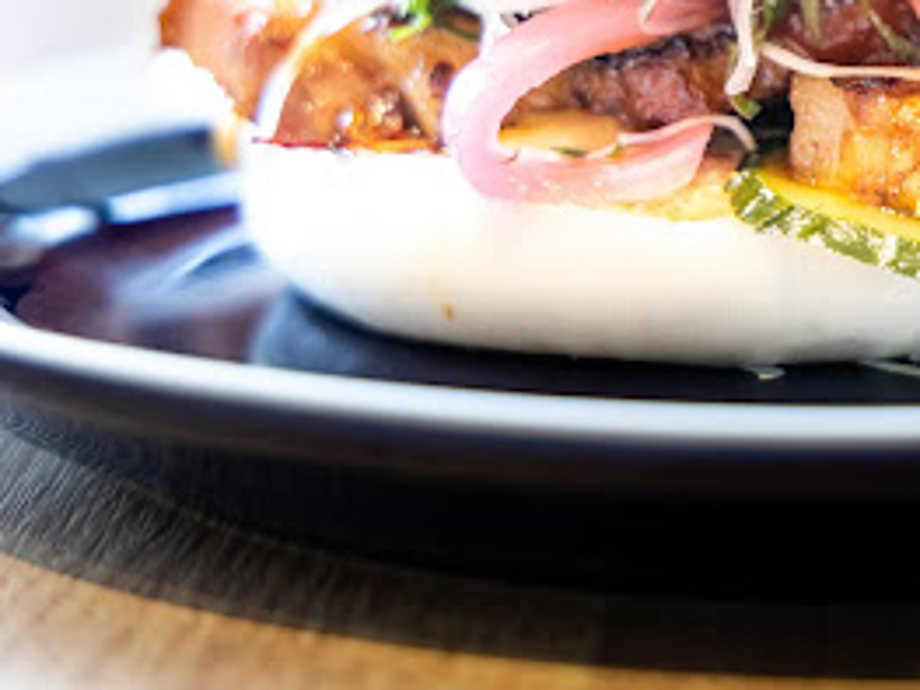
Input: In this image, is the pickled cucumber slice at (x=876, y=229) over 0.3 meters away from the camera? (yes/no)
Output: yes
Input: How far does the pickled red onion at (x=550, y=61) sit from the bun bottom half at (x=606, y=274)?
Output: 0.023 meters
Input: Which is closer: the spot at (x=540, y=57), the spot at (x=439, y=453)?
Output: the spot at (x=439, y=453)
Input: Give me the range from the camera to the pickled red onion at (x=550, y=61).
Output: 0.381 meters
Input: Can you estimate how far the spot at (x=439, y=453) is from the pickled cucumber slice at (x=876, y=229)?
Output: 0.074 meters
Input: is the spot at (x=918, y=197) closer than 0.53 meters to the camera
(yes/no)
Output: yes
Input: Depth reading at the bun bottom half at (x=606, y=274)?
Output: 0.375 meters
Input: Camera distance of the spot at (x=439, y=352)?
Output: 0.382 meters
